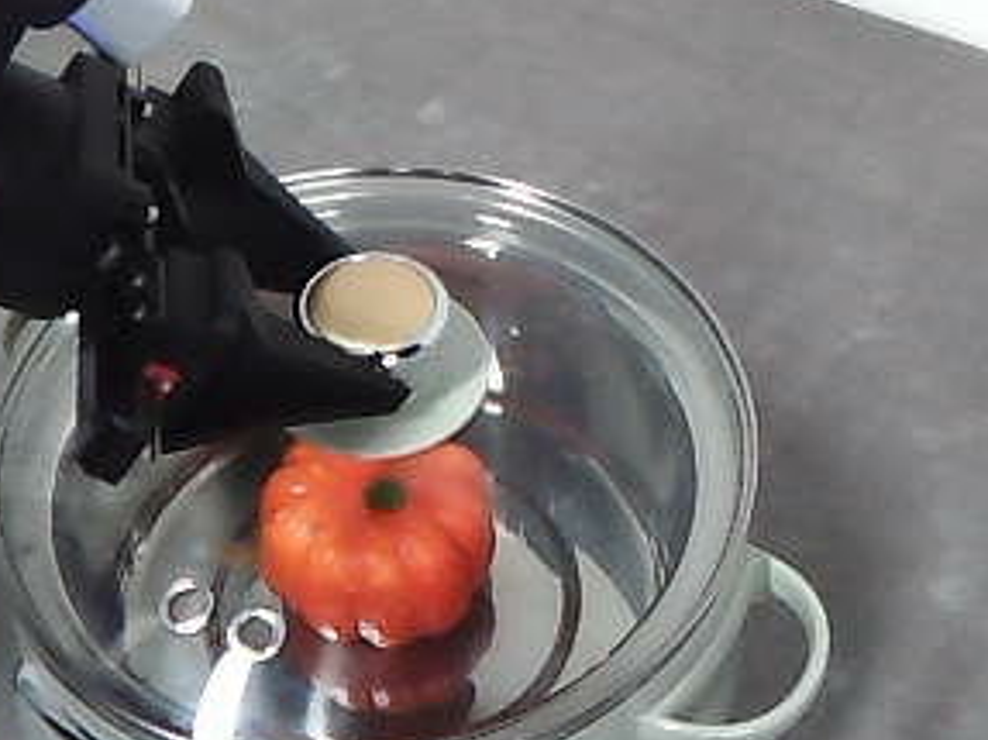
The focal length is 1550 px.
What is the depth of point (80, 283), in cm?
39.9
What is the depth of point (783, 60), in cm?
84.6
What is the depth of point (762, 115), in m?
0.813
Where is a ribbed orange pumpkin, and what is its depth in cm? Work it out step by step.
Location: (376, 531)
Endpoints: (256, 545), (494, 545)
Span in the image = 494 - 256 = 238 px
Physical span ≈ 8.1 cm
Depth = focal length * physical span / span in the image = 1550 * 8.1 / 238 = 52.8 cm
